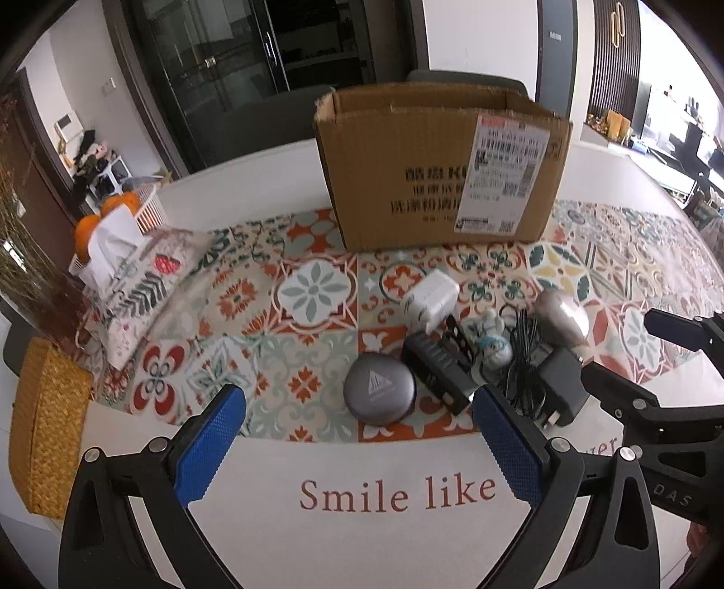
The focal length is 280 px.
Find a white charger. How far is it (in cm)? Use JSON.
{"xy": [430, 296], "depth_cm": 20.6}
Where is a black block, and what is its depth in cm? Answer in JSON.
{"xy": [436, 369], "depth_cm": 19.2}
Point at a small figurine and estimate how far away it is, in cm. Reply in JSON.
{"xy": [490, 337], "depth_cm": 20.2}
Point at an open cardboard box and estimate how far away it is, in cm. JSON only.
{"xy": [443, 167], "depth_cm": 20.5}
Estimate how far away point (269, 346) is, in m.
0.255
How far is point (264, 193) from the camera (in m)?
0.425
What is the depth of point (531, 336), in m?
0.203
